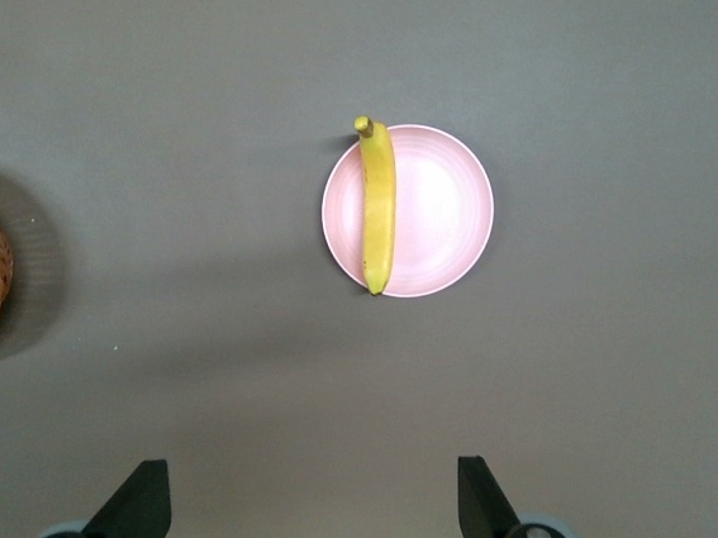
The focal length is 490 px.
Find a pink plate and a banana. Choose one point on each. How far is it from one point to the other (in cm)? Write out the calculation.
Pink plate: pixel (442, 182), depth ≈ 56.8 cm
Banana: pixel (375, 138), depth ≈ 50.2 cm
Gap in the image plane ≈ 8.8 cm
Depth gap = 56.8 - 50.2 = 6.6 cm
Total distance = √(gap in the image plane² + depth gap²) = √(8.8² + 6.6²) = 11.0 cm
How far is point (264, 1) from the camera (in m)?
0.541
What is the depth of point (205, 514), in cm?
66.7
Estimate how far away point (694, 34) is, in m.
0.538
